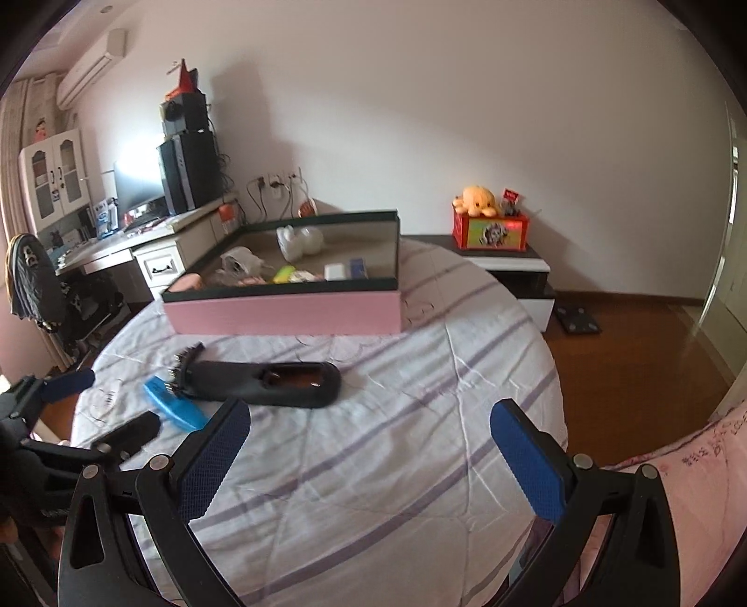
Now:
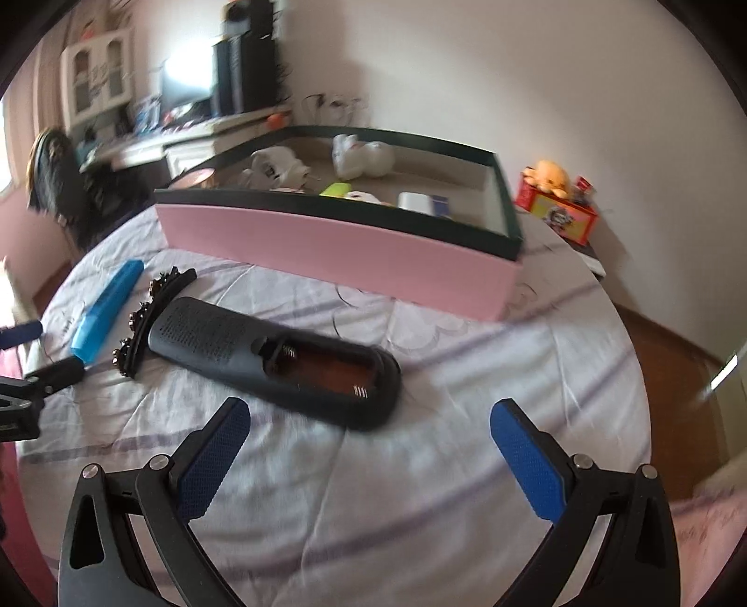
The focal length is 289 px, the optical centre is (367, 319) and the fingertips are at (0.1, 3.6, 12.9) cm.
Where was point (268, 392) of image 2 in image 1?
[267, 397]
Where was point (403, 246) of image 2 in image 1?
[330, 301]
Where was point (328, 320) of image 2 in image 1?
[294, 355]
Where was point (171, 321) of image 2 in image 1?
[198, 375]
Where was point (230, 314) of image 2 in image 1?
[235, 364]
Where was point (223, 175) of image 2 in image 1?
[204, 276]
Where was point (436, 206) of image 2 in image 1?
[352, 268]
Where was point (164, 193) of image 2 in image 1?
[166, 295]
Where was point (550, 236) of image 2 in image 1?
[451, 261]
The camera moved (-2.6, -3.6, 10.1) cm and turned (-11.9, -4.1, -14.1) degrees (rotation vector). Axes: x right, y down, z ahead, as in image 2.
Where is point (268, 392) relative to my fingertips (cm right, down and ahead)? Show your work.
In image 1: (267, 397)
Lens distortion: small
Without the rotation = (267, 397) rotated by (11.9, 4.1, 14.1) degrees = (284, 312)
Disparity in y = 312 - 392 = -80 px
Pixels from centre = 312 - 319 = -7 px
Depth = (focal length * move down - pixels from centre * move ahead) / disparity = (289 * (-3.6) - (-7) * 10.1) / (-80) = (-1040.4 - (-70.7)) / (-80) = -969.7 / (-80) = 12.1 cm
Right of the camera: about -4.4 cm
Down from the camera: about 3.3 cm
From the fingertips = (right, down, depth) - fingertips = (-4.4, 3.3, 12.1) - (0.1, 3.6, 12.9) = (-4.5, -0.3, -0.8) cm
Between the fingers? maybe
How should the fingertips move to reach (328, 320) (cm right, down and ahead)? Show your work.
In image 1: (294, 355)
Lens distortion: small
Without the rotation = (294, 355) rotated by (11.9, 4.1, 14.1) degrees = (316, 279)
Disparity in y = 279 - 320 = -41 px
Pixels from centre = 279 - 319 = -40 px
Depth = (focal length * move down - pixels from centre * move ahead) / disparity = (289 * (-3.6) - (-40) * 10.1) / (-41) = (-1040.4 - (-404)) / (-41) = -636.4 / (-41) = 15.5 cm
Right of the camera = (x - centre x) * depth / focal length = (328 - 367) * 15.5 / 289 = -2.1 cm
Down from the camera = (y - centre y) * depth / focal length = (320 - 319) * 15.5 / 289 = 0.1 cm
From the fingertips = (right, down, depth) - fingertips = (-2.1, 0.1, 15.5) - (0.1, 3.6, 12.9) = (-2.2, -3.5, 2.6) cm
Between the fingers? no
